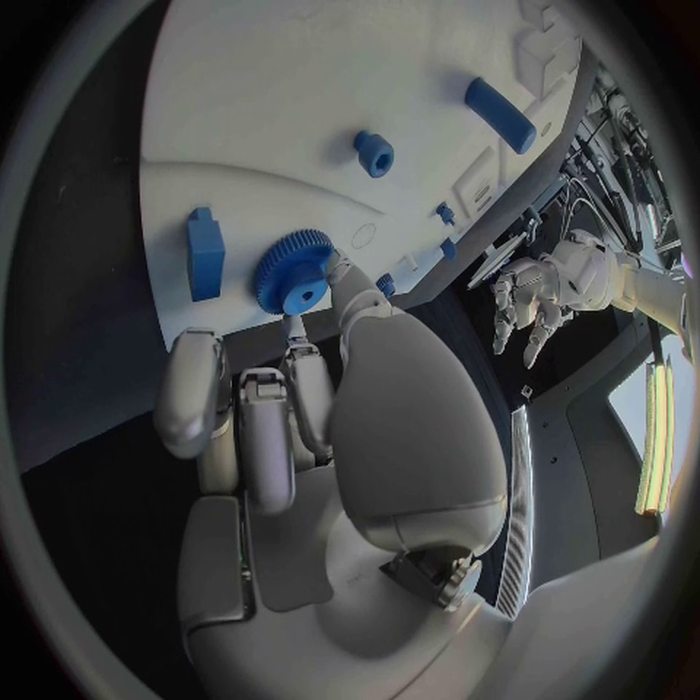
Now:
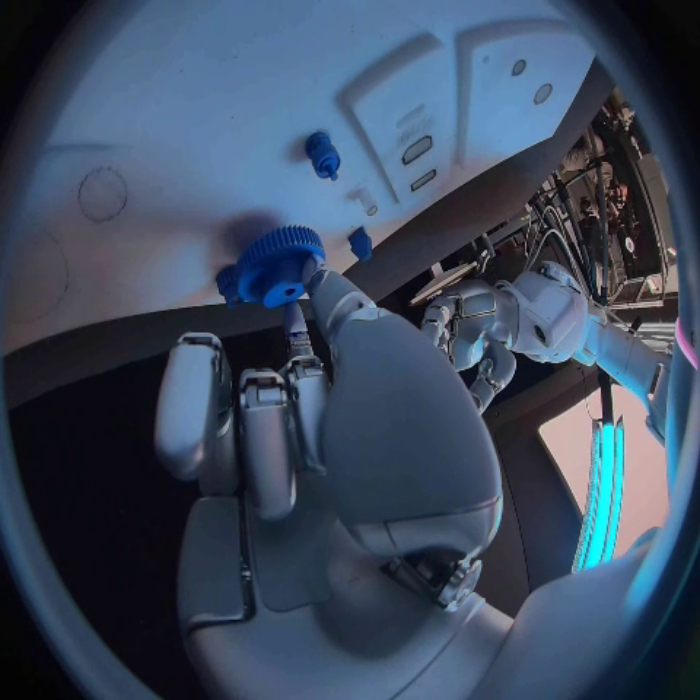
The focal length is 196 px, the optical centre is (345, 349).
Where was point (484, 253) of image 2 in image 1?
[532, 221]
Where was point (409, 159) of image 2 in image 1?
[478, 199]
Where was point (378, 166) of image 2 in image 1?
[462, 205]
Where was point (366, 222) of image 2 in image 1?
[451, 234]
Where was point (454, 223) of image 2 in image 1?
[502, 213]
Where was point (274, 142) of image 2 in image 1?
[427, 209]
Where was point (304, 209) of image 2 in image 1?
[426, 236]
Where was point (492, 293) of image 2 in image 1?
[536, 266]
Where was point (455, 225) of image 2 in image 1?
[503, 213]
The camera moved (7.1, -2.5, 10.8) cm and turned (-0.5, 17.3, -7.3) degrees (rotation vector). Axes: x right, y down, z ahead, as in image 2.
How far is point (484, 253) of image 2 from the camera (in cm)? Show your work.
In image 1: (532, 221)
Lens distortion: too large to triangulate
Depth by eye: about 103.1 cm
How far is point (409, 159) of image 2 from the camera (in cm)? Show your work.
In image 1: (478, 199)
Lens distortion: too large to triangulate
Depth by eye: about 10.2 cm
